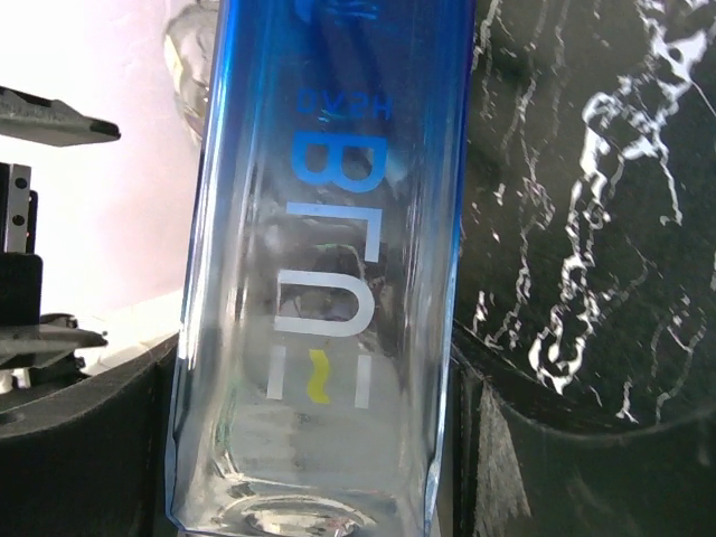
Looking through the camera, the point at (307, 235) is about 10.2 centimeters away.
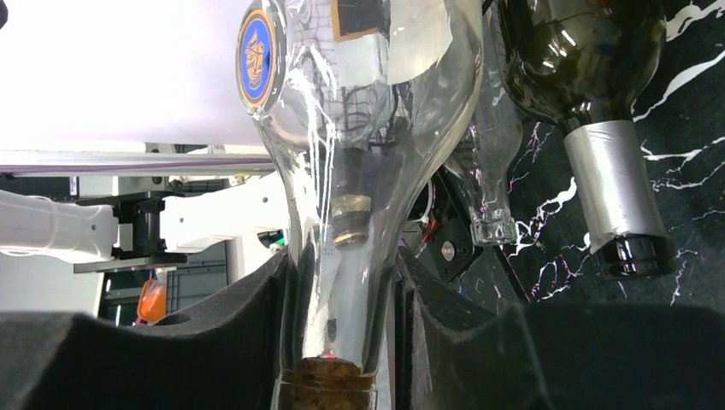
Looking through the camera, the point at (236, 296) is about 8.9 centimeters away.
